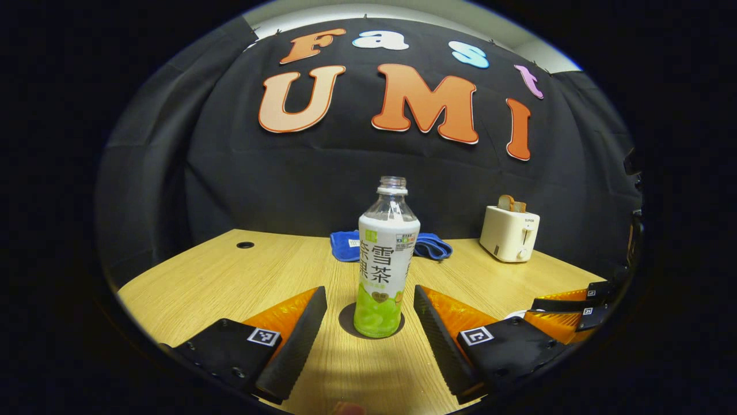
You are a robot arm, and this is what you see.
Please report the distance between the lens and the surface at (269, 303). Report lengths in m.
approx. 0.220 m
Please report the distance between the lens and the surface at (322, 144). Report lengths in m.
approx. 0.499 m
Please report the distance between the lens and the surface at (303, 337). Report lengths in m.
approx. 0.082 m
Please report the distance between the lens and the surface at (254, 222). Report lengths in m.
approx. 0.555 m
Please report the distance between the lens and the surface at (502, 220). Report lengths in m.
approx. 0.432 m
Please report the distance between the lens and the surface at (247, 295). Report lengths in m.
approx. 0.226 m
